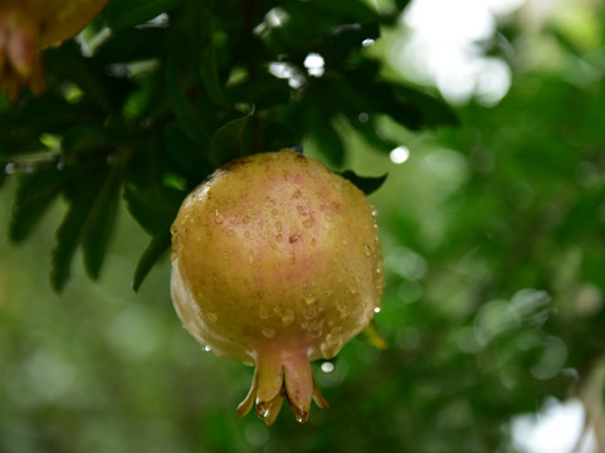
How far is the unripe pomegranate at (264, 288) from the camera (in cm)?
55.1
